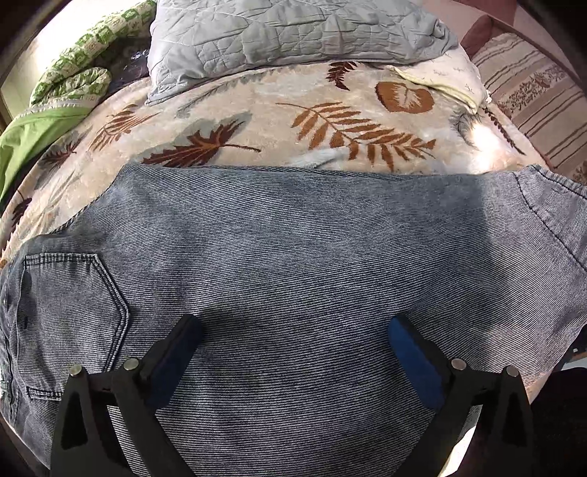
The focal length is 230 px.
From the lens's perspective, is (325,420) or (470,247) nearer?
(325,420)

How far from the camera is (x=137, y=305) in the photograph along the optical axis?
10.3 cm

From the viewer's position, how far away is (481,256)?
11.4cm

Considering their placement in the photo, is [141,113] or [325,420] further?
[141,113]

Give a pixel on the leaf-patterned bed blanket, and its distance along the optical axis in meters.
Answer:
[256, 121], 0.211 meters

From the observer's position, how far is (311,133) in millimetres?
199

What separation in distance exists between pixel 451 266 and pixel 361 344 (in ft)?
0.248

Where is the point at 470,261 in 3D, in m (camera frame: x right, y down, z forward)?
(0.117, 0.006, 0.114)

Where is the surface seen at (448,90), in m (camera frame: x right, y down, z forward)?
(0.291, -0.302, 0.258)

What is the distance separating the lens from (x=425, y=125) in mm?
220

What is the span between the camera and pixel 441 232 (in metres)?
0.127

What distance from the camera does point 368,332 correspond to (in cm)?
10.0

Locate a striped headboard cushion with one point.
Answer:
(539,91)

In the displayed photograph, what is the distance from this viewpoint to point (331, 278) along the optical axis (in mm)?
113

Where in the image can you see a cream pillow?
(451,73)

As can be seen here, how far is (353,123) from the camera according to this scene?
0.211m

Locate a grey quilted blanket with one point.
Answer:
(293,33)

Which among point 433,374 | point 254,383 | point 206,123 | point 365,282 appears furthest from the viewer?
point 206,123

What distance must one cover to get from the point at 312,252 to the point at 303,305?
2.9 centimetres

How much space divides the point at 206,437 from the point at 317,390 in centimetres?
5.9

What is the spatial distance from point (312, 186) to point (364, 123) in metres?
0.140
